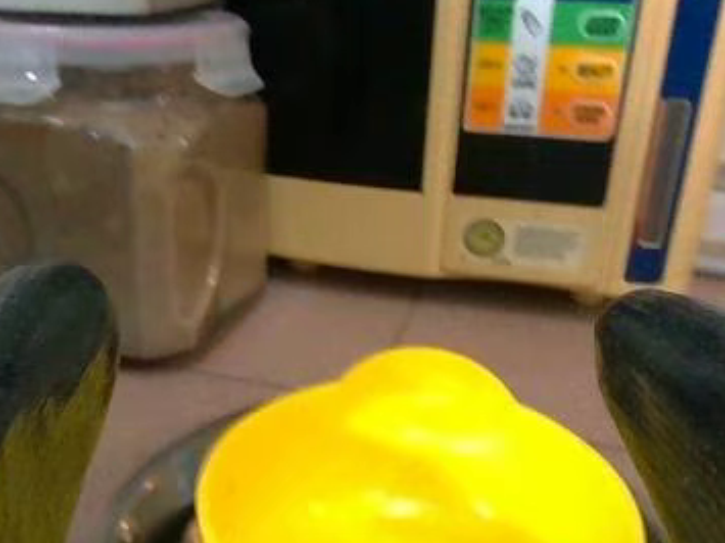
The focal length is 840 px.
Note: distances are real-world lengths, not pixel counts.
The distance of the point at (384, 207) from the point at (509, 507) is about 201 mm.
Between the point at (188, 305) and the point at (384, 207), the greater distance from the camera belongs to the point at (384, 207).
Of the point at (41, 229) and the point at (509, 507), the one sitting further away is the point at (41, 229).
